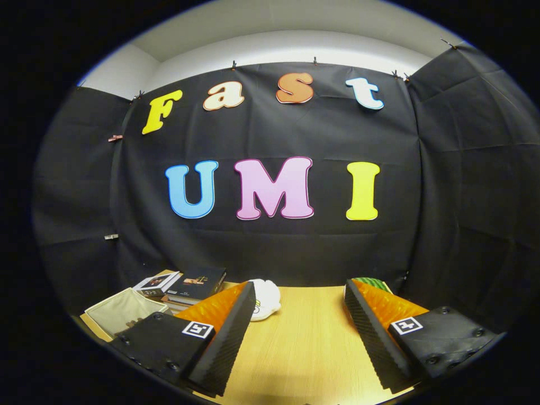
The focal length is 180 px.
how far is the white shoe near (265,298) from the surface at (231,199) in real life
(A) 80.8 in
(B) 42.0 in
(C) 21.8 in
C
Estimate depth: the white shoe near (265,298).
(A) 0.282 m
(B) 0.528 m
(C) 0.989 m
B
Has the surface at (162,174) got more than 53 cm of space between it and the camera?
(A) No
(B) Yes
B
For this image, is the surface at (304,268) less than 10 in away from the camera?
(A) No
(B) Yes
A
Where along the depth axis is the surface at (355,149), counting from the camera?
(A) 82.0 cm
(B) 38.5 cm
A
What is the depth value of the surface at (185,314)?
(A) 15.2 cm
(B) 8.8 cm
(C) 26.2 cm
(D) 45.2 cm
B
